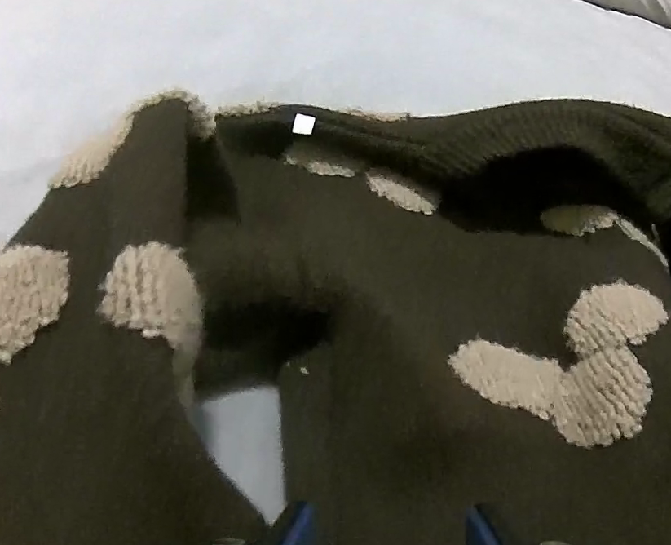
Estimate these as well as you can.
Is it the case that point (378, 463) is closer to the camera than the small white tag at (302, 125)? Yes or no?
Yes.
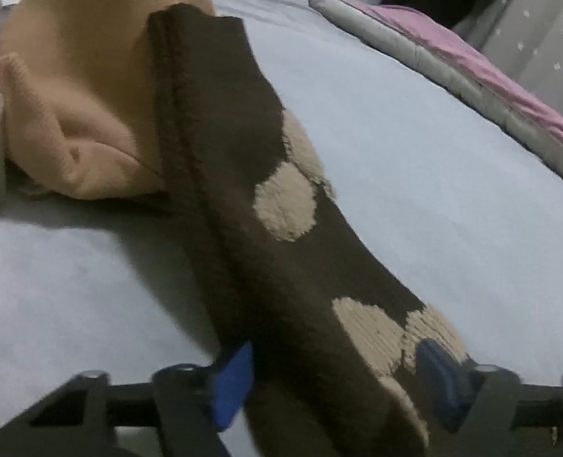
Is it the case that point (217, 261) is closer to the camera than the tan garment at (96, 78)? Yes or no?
Yes.
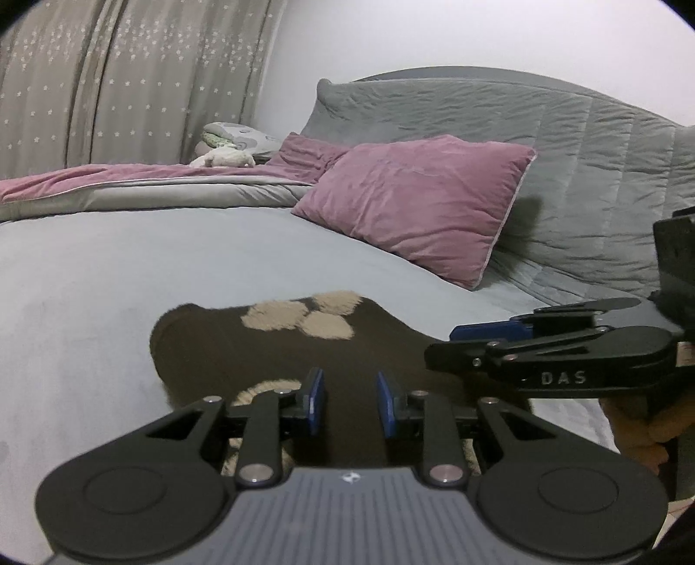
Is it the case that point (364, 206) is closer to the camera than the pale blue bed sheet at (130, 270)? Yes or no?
No.
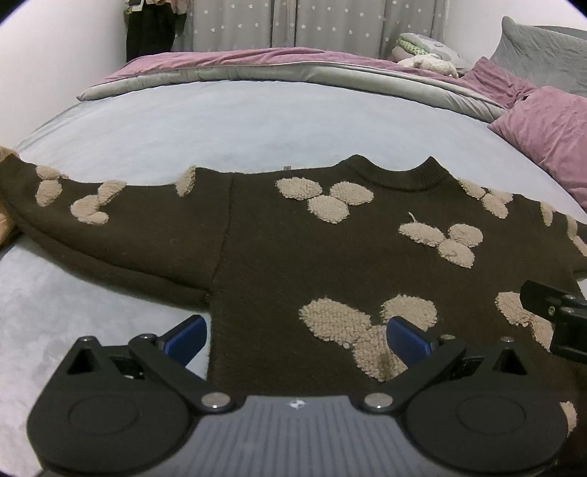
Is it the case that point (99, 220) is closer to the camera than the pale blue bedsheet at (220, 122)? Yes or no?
Yes.
